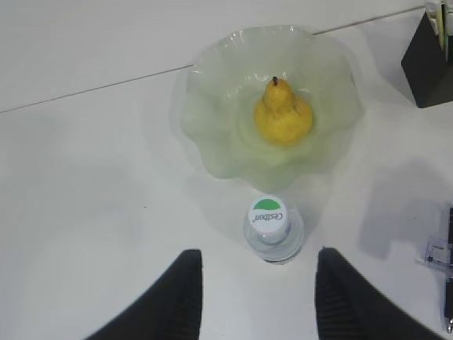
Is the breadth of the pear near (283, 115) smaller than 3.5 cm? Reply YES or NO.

NO.

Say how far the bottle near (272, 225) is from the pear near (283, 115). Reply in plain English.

A string stretched from the bottle near (272, 225) to the pear near (283, 115) would measure 18.2 cm.

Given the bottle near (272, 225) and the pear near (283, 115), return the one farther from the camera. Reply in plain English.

Of the pair the bottle near (272, 225) and the pear near (283, 115), the one farther out is the pear.

